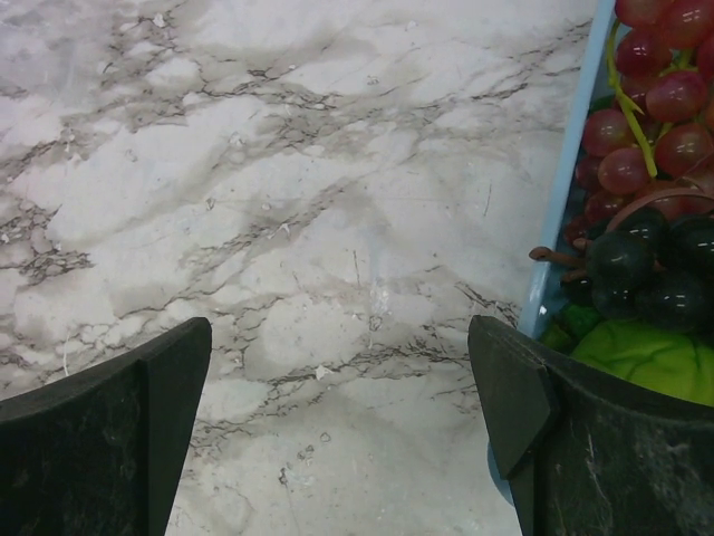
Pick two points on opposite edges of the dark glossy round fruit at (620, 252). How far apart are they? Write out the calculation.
Actual size ≈ 1.6 cm
Edge pixels: (613, 285), (626, 232)
Size in pixels = √((626 - 613)² + (285 - 232)²) = 55 px
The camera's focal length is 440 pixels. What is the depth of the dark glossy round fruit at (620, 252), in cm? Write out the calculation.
Depth = focal length · actual size / size in pixels = 440 · 1.6 / 55 = 12.8 cm
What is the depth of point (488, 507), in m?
0.23
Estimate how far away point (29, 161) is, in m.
0.34
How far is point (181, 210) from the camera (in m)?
0.30
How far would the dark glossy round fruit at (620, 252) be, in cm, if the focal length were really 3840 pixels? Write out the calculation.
Depth = focal length · actual size / size in pixels = 3840 · 1.6 / 55 = 111.7 cm
